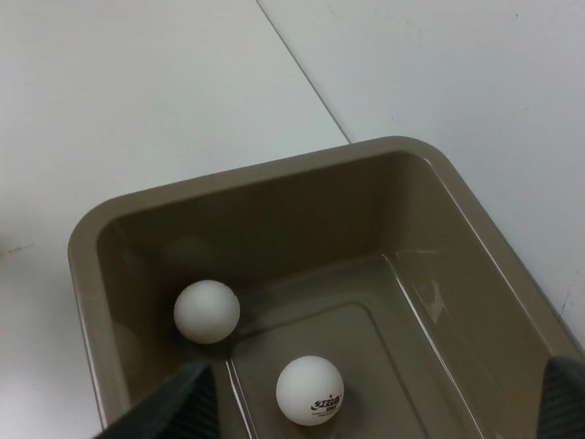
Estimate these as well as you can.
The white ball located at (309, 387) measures 3.8 centimeters across.
